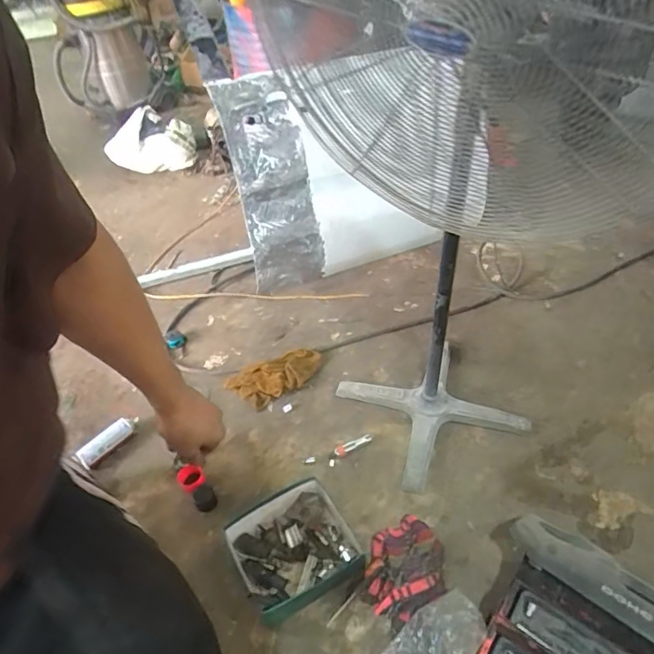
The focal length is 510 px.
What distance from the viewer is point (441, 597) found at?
44.08 inches

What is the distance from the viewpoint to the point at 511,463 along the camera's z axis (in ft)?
4.589

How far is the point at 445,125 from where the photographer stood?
1045 millimetres

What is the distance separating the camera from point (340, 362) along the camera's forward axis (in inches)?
68.40

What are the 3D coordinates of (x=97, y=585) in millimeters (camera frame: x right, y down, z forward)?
(-208, 235, 460)

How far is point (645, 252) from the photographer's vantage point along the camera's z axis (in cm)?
204.6

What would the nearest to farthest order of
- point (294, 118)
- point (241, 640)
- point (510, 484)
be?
point (241, 640) < point (510, 484) < point (294, 118)

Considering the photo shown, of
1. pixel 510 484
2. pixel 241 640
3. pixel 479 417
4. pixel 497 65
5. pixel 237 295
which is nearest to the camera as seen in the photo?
pixel 497 65

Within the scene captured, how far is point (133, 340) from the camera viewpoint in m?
0.519

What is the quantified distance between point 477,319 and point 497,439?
0.512m

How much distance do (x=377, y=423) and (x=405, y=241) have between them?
0.815 m

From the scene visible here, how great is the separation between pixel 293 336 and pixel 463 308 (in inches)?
24.95

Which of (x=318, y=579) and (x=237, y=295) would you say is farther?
(x=237, y=295)

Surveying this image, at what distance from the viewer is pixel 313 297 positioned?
6.767 ft

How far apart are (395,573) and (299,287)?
120.3cm

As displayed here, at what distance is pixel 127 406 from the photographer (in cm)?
169.7

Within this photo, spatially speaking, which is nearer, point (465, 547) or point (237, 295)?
point (465, 547)

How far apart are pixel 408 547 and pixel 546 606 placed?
0.341m

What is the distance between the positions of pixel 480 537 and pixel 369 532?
0.277m

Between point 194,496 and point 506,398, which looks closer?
point 194,496

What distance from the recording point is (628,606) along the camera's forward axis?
0.905 m

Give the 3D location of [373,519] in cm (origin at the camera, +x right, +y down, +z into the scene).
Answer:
(12.2, 50.3, 132.3)

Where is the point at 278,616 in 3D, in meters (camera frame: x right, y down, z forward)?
(-0.111, 0.671, 1.174)
